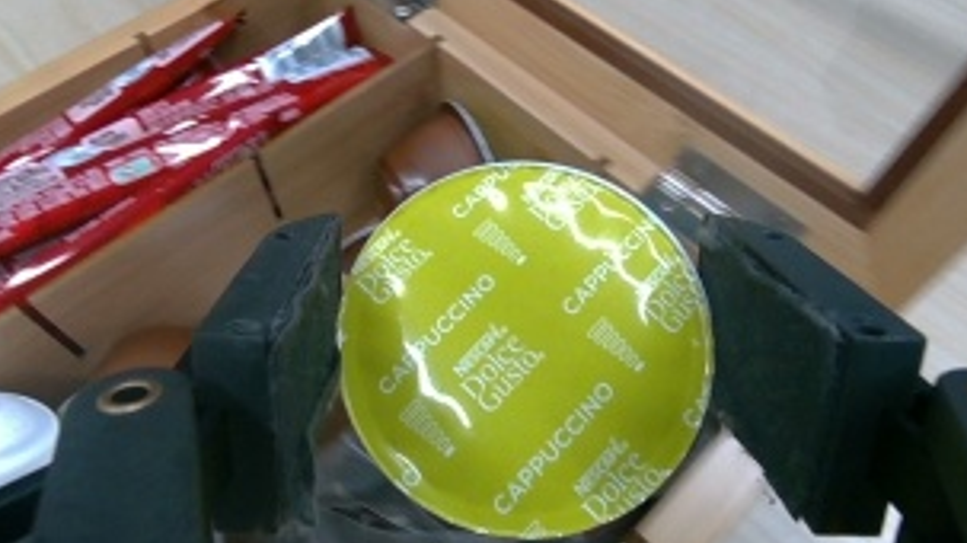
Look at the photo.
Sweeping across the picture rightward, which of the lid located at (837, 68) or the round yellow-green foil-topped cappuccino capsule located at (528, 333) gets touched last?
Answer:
The lid.
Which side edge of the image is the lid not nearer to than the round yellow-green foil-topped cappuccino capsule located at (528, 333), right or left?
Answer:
Left.
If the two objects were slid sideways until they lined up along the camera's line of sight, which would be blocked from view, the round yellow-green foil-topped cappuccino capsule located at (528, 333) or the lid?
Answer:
The lid.
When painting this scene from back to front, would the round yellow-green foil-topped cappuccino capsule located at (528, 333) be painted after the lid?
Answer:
Yes.
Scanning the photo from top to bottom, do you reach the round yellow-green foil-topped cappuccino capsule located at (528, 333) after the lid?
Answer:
Yes.
